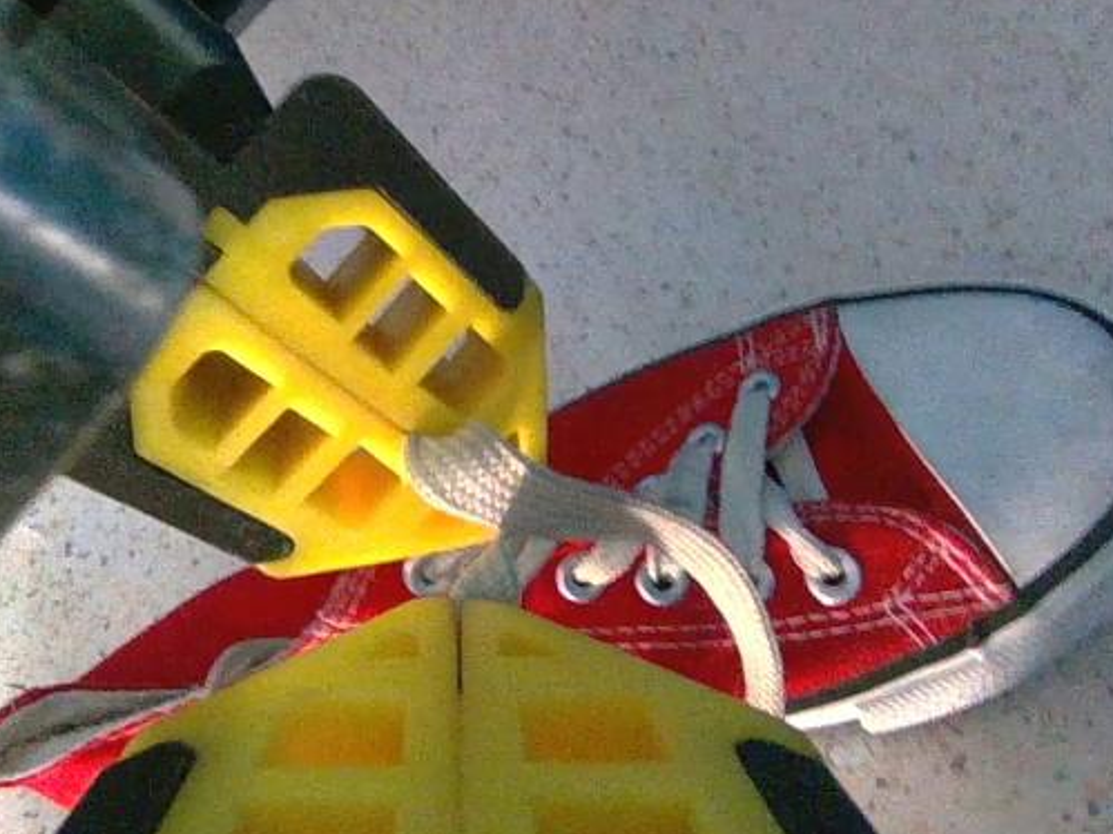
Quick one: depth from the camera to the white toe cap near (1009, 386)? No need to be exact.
About 16cm.
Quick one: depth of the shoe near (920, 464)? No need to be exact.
About 16cm.
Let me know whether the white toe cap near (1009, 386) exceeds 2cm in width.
Yes.
